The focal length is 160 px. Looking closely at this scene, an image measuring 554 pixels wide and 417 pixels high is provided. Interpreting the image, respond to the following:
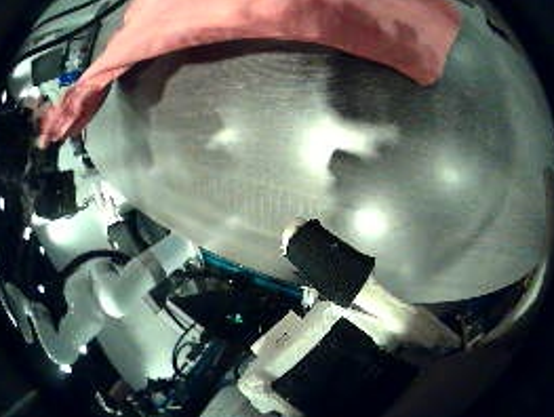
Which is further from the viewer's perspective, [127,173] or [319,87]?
[127,173]

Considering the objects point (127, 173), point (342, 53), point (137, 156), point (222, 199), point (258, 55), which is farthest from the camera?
point (127, 173)

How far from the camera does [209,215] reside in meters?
0.225

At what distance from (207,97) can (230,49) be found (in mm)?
60

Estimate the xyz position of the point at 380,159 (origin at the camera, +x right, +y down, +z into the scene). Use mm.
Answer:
(84, -38, 111)

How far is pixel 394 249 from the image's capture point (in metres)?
0.138

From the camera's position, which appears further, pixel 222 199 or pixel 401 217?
pixel 222 199

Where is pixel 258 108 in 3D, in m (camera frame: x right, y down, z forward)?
(-0.017, -0.093, 0.130)

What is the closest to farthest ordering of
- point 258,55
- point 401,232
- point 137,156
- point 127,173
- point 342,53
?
point 342,53 → point 258,55 → point 401,232 → point 137,156 → point 127,173

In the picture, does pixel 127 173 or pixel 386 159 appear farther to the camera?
pixel 127 173

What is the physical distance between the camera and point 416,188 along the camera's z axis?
10.8cm

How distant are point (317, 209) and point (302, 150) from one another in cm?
5.8

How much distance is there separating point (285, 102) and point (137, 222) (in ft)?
6.053

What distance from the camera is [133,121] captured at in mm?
217

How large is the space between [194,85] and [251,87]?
83 millimetres

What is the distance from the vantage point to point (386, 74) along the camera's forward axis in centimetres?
7.9

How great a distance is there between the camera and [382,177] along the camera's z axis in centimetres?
11.7

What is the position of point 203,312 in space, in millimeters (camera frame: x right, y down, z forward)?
(-208, 308, 390)

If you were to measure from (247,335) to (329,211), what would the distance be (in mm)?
392

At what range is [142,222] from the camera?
1.289 metres

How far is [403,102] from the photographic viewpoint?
0.274ft

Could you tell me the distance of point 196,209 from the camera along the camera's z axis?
23.3cm

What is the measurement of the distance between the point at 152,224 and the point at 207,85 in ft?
4.871
